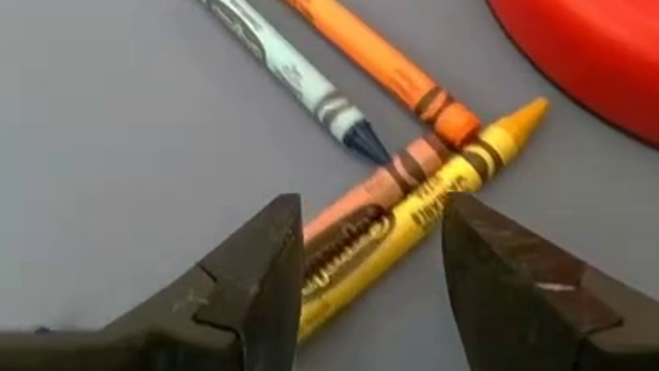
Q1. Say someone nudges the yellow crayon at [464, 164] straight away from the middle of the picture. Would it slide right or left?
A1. right

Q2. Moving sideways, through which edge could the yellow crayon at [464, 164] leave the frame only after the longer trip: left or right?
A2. left

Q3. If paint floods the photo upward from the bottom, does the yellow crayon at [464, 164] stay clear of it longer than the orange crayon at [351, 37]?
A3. no

